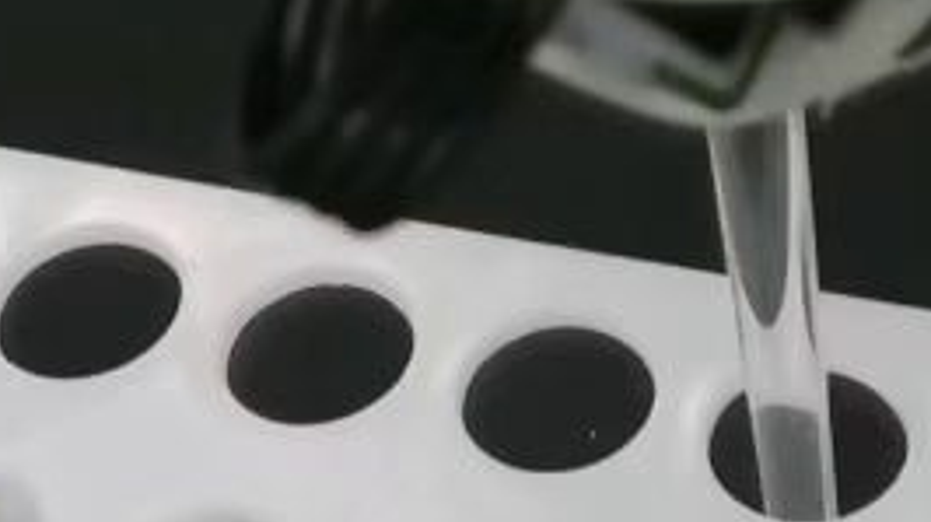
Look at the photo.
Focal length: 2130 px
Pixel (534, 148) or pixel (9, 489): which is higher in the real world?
pixel (9, 489)
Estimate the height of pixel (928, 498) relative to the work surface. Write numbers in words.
eighty-six millimetres
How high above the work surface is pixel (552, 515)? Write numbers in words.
eighty-six millimetres
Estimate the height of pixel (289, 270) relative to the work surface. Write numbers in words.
eighty-six millimetres
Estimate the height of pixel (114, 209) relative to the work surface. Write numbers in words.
eighty-eight millimetres
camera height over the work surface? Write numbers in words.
two hundred seventy-seven millimetres
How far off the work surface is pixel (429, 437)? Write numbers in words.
eighty-seven millimetres
